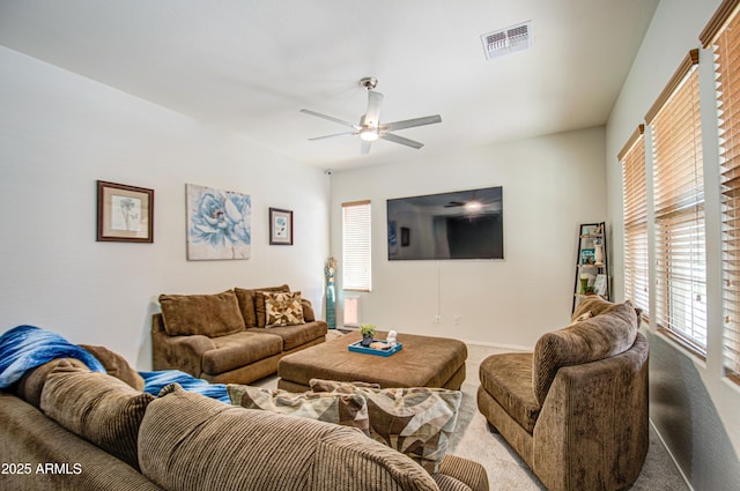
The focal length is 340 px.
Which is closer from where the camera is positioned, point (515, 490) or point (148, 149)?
point (515, 490)

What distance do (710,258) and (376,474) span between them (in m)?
1.82

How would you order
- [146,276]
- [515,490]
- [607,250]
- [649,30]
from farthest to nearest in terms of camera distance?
[607,250]
[146,276]
[649,30]
[515,490]

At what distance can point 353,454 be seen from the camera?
0.59 meters

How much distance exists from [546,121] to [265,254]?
386 cm

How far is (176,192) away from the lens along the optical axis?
11.7 ft

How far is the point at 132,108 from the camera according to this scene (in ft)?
10.3

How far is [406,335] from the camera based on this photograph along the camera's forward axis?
11.3ft

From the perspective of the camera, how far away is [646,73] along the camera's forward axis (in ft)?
7.80

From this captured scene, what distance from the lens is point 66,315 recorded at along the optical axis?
2.68 meters

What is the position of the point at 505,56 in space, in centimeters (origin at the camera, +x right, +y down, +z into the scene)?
(102, -143, 253)

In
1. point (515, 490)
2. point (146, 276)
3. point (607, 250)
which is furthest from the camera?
point (607, 250)

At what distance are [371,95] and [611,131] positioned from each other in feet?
9.24

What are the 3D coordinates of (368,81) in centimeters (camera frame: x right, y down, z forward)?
(-1, -139, 284)

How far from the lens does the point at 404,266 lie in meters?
5.27

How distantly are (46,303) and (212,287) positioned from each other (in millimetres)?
1476

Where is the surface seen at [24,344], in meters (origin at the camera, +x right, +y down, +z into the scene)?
(-1.47, 0.42, 1.43)

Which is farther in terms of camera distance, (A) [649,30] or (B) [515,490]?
(A) [649,30]

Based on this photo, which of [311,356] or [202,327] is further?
[202,327]

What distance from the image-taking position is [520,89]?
3.06 metres

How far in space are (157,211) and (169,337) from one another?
126 centimetres

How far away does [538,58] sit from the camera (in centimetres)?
258

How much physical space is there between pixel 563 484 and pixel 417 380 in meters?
0.90
